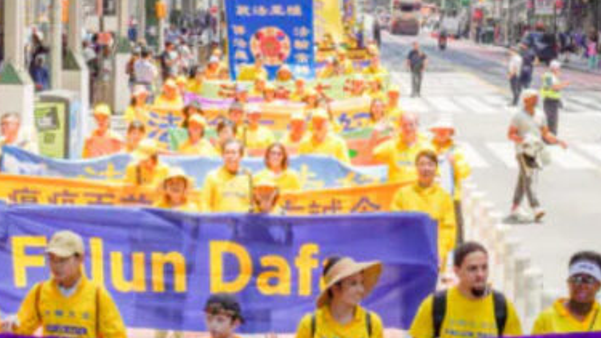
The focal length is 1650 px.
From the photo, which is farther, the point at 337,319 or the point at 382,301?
the point at 382,301

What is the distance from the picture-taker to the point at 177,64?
49059mm

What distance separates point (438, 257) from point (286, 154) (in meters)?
2.60

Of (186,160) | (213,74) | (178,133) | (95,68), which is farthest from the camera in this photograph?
(95,68)

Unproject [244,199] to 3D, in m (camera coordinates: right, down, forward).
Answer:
(-0.47, 0.25, 13.78)

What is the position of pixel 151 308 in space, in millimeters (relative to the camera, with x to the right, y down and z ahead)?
(-1101, 1030, 12217)

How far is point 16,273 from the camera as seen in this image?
1247cm

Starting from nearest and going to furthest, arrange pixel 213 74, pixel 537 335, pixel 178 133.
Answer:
pixel 537 335 < pixel 178 133 < pixel 213 74

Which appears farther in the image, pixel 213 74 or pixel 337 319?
pixel 213 74

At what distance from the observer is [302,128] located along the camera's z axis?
18510 millimetres

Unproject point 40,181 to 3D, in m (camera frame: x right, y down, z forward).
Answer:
(-2.50, 0.12, 15.92)

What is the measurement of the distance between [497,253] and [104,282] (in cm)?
460

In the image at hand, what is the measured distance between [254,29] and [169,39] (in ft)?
99.4

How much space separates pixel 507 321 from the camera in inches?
326

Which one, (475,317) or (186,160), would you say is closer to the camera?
(475,317)

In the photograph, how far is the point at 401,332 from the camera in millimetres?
11851

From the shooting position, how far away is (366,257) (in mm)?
12154

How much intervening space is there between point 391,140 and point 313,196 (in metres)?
3.71

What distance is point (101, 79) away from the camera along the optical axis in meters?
43.5

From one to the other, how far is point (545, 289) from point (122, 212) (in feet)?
18.9

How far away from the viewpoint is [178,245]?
40.5 feet

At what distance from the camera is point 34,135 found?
25.7 m

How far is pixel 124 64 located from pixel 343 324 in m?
34.3
